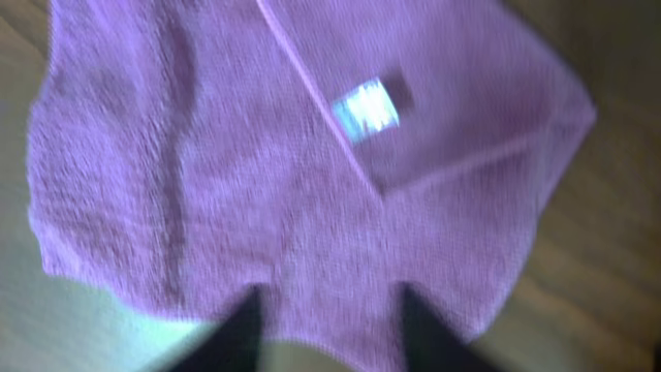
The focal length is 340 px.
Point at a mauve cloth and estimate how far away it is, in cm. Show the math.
Location: (210, 194)
Endpoints: (30, 185), (555, 185)
Apparent span = 555 − 30 = 525 px
Physical span ≈ 29.9 cm
Depth = focal length × physical span / apparent span = 340 × 29.9 / 525 = 19.4 cm
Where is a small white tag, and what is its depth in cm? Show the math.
Location: (364, 110)
Endpoints: (341, 124), (390, 99)
Apparent span = √((390 − 341)² + (124 − 99)²) = 55 px
Physical span ≈ 2.9 cm
Depth = focal length × physical span / apparent span = 340 × 2.9 / 55 = 17.9 cm
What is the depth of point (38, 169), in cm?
19.3
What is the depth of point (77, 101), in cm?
18.5
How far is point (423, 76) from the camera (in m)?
0.173
